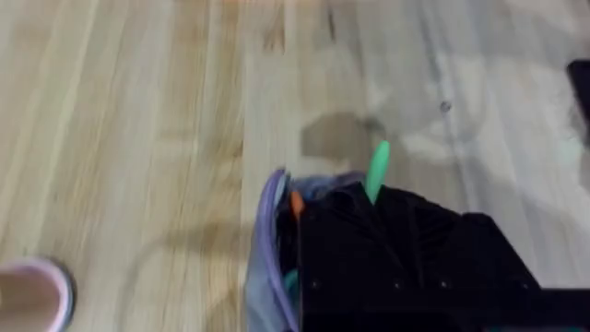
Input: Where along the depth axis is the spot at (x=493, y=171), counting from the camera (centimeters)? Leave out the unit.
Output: 35.2
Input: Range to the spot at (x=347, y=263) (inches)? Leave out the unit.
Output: 5.2
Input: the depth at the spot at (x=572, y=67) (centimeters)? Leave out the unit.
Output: 40.3
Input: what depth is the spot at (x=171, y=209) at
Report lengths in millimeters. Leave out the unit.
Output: 322
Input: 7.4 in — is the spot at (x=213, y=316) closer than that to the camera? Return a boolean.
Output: False
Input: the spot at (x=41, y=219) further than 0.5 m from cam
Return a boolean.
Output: False
